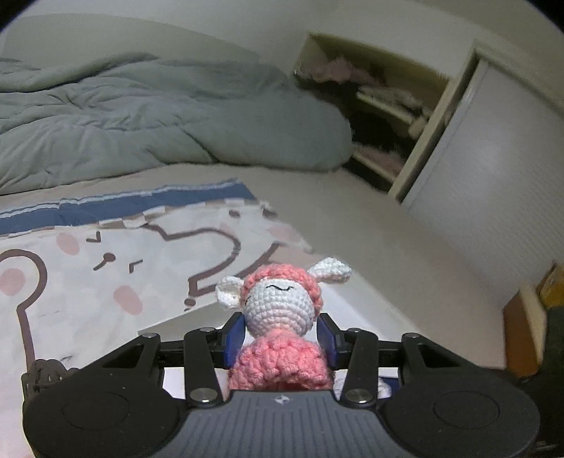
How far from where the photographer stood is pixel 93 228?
0.314m

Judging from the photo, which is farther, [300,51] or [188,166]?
[300,51]

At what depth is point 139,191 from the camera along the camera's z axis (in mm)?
449

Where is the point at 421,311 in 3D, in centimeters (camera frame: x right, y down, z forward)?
(30.6, 12.0, 50.8)

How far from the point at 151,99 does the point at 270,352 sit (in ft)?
2.244

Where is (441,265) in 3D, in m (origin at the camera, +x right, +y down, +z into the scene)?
(0.529, 0.029, 0.750)

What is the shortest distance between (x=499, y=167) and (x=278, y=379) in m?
1.110

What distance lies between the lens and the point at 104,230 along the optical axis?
1.051ft

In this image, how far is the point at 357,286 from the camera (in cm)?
39.6

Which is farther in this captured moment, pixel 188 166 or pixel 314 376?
pixel 188 166

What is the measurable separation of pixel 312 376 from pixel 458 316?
25.24 inches

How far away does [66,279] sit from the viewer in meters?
0.239

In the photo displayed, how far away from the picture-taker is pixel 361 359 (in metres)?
0.079

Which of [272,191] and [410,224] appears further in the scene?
[410,224]

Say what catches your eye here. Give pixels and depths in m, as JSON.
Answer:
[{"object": "cartoon blanket", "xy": [88, 282], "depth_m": 0.256}]

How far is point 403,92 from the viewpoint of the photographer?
923 mm

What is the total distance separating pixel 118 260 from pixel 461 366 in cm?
36.4

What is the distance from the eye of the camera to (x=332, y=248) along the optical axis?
1.848 ft
